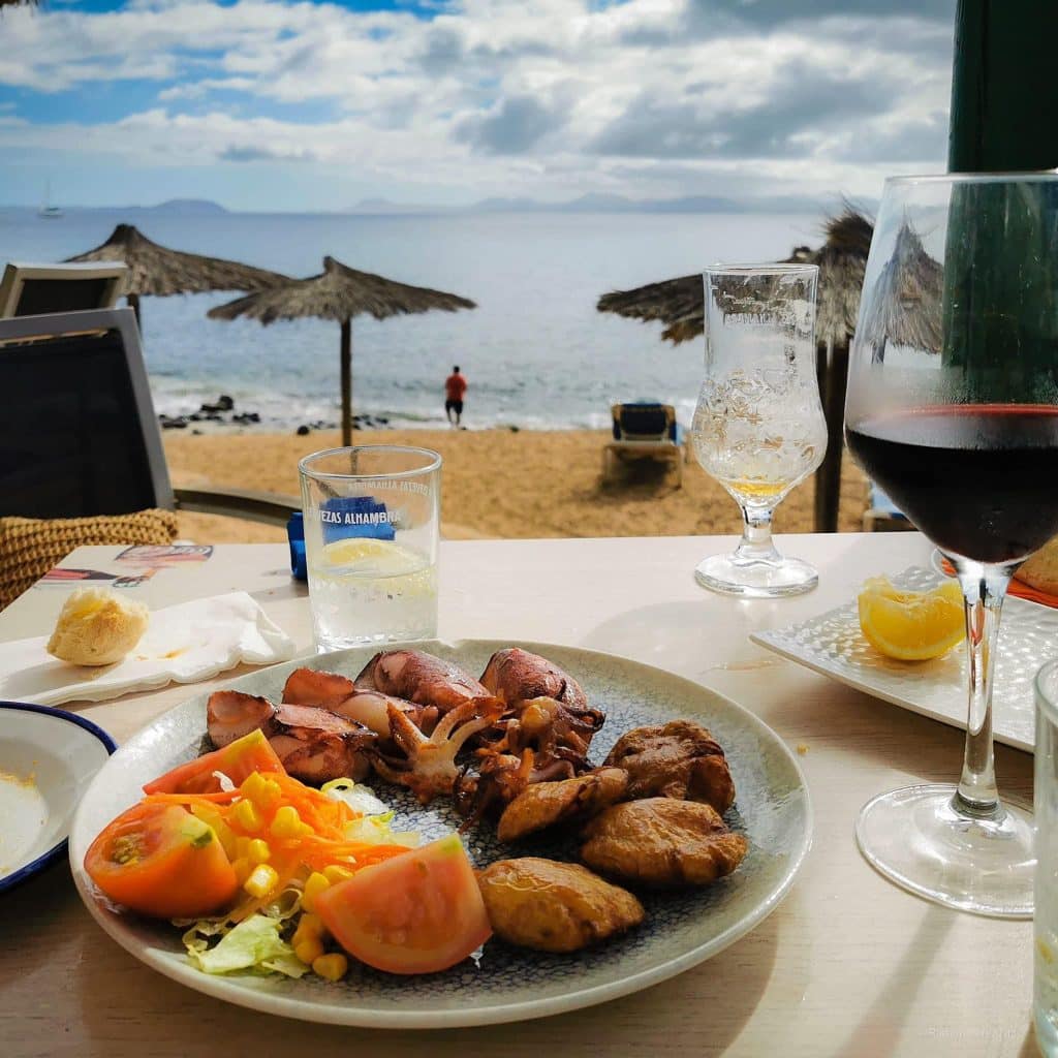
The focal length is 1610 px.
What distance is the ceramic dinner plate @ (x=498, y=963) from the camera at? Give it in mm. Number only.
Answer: 527
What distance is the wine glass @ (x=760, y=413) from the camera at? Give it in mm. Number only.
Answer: 982
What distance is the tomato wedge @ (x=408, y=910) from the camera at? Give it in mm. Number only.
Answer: 523
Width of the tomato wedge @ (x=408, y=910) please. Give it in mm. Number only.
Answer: 38
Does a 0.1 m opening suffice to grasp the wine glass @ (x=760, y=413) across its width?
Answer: Yes
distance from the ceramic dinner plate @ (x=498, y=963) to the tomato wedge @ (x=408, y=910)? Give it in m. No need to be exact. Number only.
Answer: 0.03
